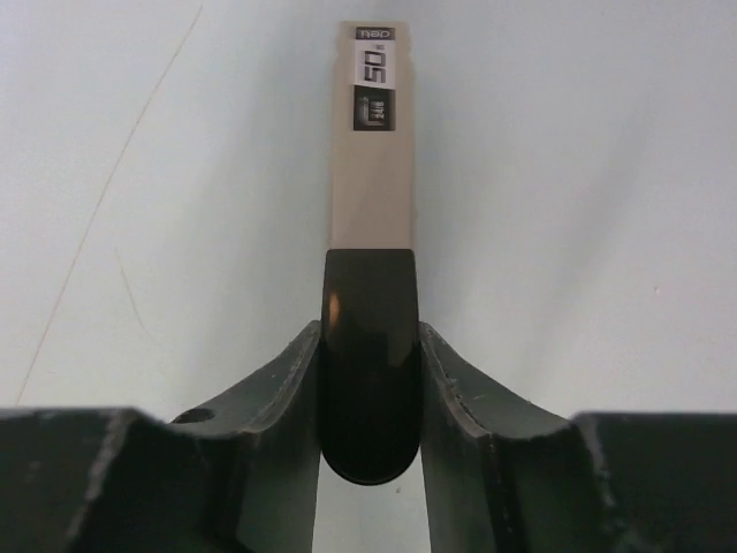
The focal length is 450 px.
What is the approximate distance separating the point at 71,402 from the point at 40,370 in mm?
18

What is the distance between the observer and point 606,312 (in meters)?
0.175

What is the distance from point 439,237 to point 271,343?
0.078 meters

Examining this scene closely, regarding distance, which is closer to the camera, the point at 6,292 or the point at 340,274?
the point at 340,274

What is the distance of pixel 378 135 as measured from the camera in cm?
14.1

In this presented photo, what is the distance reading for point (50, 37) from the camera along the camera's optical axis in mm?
185

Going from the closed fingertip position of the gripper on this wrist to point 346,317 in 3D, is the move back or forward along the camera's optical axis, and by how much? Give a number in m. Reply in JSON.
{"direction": "back", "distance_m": 0.020}

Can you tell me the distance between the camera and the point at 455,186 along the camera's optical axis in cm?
17.8

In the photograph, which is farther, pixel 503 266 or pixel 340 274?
pixel 503 266

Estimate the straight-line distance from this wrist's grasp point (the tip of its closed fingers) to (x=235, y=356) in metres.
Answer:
0.062

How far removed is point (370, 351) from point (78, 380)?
130mm

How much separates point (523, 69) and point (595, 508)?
0.181m

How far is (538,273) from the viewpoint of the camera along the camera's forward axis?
17.6 cm

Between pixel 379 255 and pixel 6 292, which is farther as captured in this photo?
pixel 6 292

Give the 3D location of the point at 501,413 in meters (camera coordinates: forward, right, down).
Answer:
(0.074, 0.021, 0.022)

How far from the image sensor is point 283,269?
179 mm

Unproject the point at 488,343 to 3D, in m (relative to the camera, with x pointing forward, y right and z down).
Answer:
(0.175, 0.045, 0.025)

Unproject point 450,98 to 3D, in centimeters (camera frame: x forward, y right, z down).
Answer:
(17.9, 3.1, -7.3)

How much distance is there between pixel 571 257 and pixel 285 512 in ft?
0.463

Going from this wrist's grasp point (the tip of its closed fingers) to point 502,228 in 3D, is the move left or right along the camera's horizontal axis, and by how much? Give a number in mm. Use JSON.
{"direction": "right", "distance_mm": 52}

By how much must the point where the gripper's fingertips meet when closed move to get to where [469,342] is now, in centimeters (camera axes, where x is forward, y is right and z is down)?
(2.6, 3.8, 0.8)

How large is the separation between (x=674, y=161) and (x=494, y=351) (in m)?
0.104

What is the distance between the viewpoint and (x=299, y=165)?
0.591ft

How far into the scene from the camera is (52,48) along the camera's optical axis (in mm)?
185

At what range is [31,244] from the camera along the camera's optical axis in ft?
0.596
